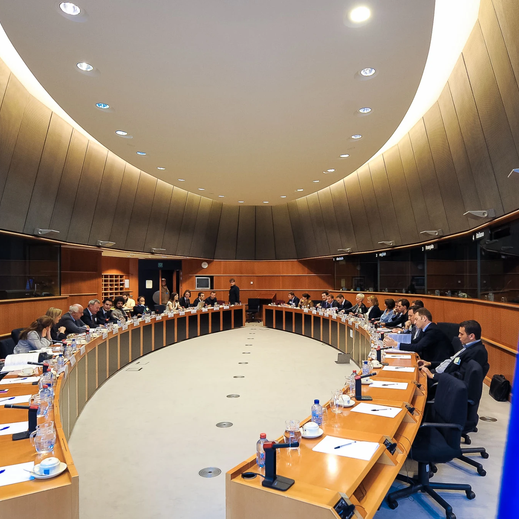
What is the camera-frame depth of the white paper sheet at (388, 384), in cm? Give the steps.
Opposite edges: (370, 383), (407, 386)
Real size across the line of sight ≈ 35.2 cm
Size in the image = √((407 − 370)² + (386 − 383)²) = 37 px
Focal length ≈ 450 px
Distance = focal length × real size / size in the image = 450 × 35.2 / 37 = 428.1 cm
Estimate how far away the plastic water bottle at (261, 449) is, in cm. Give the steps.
Opposite edges: (263, 432), (259, 468)
Real size across the line of sight ≈ 19.5 cm
Size in the image = √((263 − 259)² + (468 − 432)²) = 36 px
Distance = focal length × real size / size in the image = 450 × 19.5 / 36 = 243.8 cm
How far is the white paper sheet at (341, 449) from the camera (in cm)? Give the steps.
Opposite edges: (317, 443), (375, 452)
Real size across the line of sight ≈ 35.1 cm
Size in the image = √((375 − 317)² + (452 − 443)²) = 59 px
Distance = focal length × real size / size in the image = 450 × 35.1 / 59 = 267.7 cm
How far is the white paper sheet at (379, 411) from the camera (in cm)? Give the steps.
Opposite edges: (354, 407), (398, 413)
Real size across the line of sight ≈ 34.5 cm
Size in the image = √((398 − 354)² + (413 − 407)²) = 44 px
Distance = focal length × real size / size in the image = 450 × 34.5 / 44 = 352.8 cm
